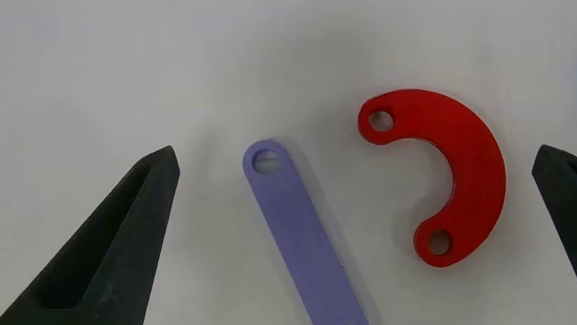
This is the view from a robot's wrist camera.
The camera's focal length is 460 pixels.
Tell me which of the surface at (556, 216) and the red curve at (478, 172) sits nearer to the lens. The surface at (556, 216) is closer.
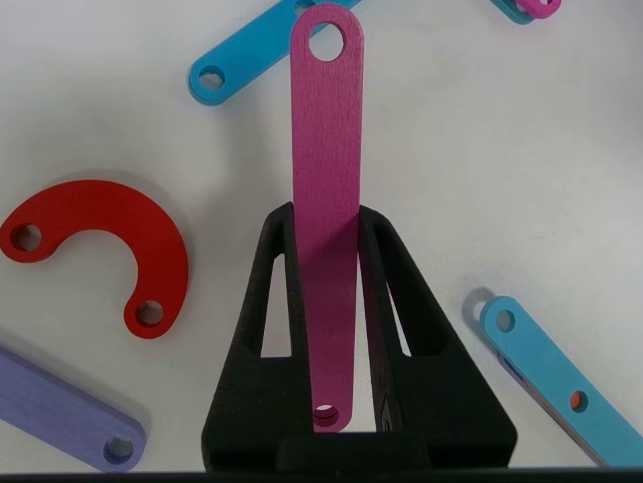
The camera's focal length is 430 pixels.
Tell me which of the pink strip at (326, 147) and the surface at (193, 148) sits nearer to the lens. The pink strip at (326, 147) is closer.
